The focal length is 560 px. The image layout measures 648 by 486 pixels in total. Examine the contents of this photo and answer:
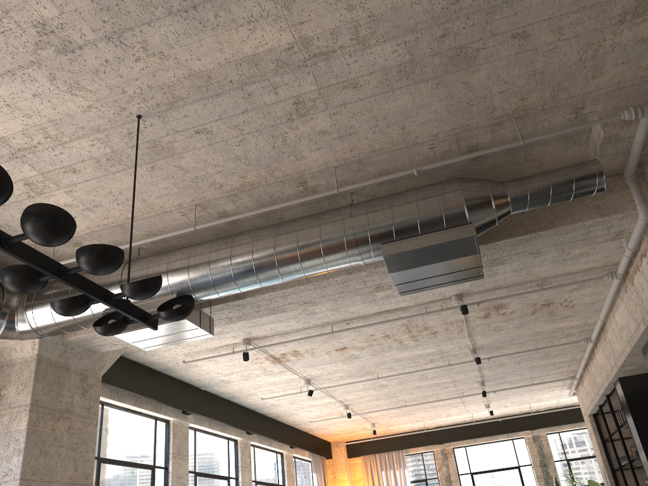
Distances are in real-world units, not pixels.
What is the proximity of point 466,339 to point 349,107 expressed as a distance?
5078 millimetres

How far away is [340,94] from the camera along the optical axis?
3.45m

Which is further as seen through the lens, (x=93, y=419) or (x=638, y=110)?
(x=93, y=419)

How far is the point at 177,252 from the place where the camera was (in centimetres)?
447

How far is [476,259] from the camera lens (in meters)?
4.01

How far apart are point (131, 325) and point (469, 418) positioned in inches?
430

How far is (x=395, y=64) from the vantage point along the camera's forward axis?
3281 millimetres

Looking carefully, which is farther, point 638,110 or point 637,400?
point 637,400

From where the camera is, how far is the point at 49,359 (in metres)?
5.19

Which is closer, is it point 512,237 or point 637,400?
point 512,237

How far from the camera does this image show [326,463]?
13903 mm

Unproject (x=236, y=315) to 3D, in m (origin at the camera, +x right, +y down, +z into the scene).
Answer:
(-0.81, 0.67, 5.20)

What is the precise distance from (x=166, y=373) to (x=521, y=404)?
8.38m

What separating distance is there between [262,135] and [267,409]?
7.67 m

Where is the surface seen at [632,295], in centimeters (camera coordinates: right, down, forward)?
(334, 56, 607)

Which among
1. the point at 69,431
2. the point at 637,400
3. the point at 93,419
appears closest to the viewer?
the point at 69,431

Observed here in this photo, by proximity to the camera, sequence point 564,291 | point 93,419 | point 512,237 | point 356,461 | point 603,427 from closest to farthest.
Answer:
point 512,237, point 93,419, point 564,291, point 603,427, point 356,461

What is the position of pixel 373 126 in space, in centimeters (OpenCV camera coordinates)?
(33, -78, 376)

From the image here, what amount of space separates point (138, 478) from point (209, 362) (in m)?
1.64

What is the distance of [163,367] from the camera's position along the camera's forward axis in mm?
7450

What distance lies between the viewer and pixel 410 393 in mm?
10398

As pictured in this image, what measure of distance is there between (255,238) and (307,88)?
4.36 feet

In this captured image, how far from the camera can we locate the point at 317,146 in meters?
3.88
